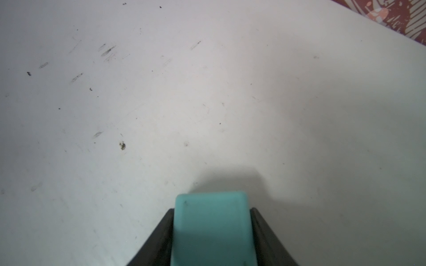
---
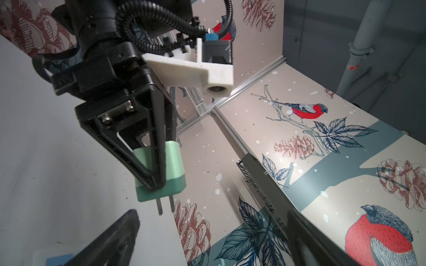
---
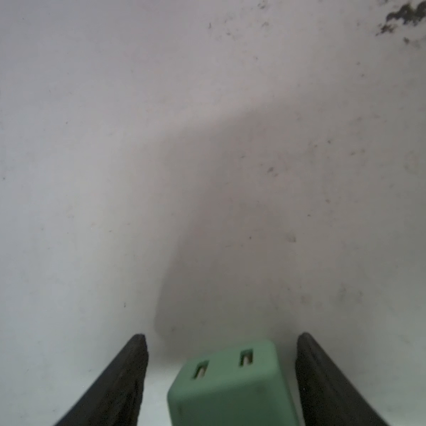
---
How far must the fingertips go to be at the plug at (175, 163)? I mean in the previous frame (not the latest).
About 5.9 cm

